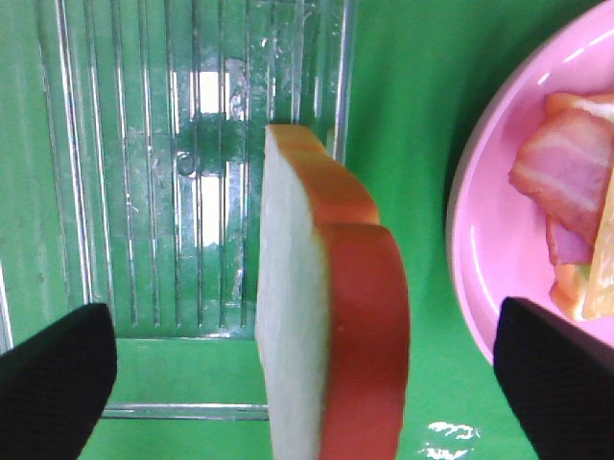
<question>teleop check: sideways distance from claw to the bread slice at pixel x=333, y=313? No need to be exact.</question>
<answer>right by 6 millimeters</answer>
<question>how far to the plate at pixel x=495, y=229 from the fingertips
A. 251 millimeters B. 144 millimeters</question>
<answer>B</answer>
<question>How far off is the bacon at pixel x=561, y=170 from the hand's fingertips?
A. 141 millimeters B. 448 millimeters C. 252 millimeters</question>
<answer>A</answer>
